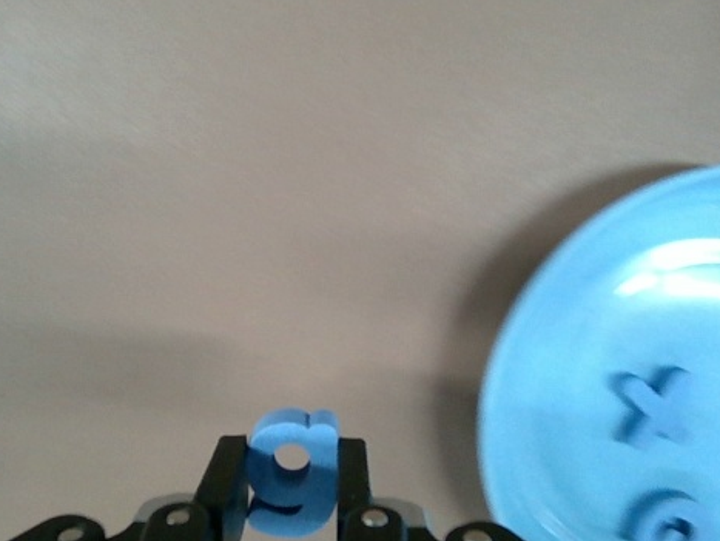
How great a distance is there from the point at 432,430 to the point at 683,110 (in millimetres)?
164

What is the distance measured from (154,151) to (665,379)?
22.3cm

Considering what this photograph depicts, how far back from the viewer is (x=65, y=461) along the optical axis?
239mm

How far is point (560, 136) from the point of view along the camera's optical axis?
238 mm

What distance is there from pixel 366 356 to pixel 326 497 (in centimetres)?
10.2

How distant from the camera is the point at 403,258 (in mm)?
240

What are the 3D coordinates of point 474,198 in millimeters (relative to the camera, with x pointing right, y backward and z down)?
(45, -239, -29)

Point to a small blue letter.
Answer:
[292,470]

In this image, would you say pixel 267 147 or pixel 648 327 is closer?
pixel 267 147

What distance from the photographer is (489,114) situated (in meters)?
0.23

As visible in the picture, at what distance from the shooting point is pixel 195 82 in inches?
8.73

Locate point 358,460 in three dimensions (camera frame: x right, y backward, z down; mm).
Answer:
(-1, -146, 46)

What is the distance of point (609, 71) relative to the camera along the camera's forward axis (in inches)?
9.31

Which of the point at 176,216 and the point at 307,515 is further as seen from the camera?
the point at 176,216

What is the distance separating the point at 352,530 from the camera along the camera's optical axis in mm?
115

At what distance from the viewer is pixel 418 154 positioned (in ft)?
0.77

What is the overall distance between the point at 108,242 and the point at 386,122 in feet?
0.39

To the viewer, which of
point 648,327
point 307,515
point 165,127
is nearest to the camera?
point 307,515
